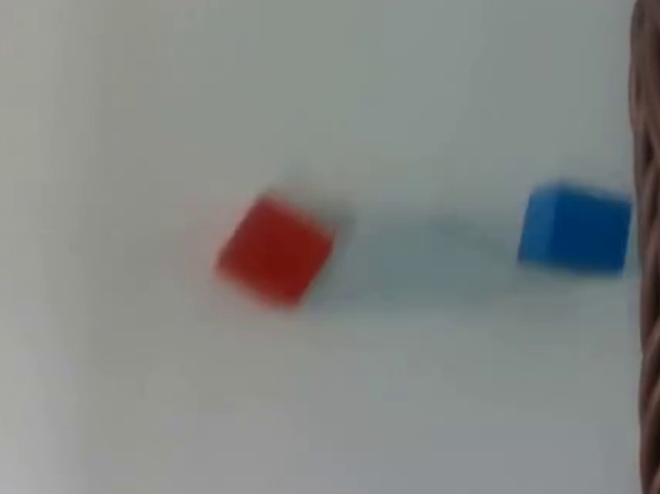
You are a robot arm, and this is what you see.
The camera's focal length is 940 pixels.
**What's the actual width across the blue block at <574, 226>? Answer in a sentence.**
From the image, the width of the blue block at <574, 226> is estimated at 0.036 m.

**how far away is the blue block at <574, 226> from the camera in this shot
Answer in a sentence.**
The camera's distance to the blue block at <574, 226> comes out to 0.323 m.

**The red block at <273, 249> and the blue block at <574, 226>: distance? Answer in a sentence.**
distance from the red block at <273, 249> to the blue block at <574, 226> is roughly 0.103 m

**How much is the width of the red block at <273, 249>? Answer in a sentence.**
Edge to edge, the red block at <273, 249> spans 0.030 m.

